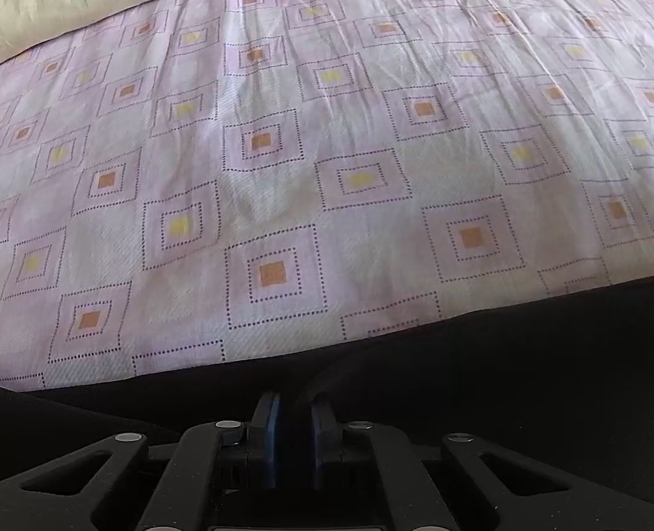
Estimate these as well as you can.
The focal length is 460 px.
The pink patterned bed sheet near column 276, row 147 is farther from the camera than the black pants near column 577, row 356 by 77mm.
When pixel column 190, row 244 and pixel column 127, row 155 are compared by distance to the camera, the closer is pixel column 190, row 244.
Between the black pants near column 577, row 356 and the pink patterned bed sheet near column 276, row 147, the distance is 168mm.
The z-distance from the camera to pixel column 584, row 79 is 243mm.
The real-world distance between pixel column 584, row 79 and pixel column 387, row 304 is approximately 211mm.
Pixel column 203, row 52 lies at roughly 271mm from the camera.
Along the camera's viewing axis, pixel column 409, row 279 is 184mm out.
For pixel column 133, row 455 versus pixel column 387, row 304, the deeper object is pixel column 387, row 304.
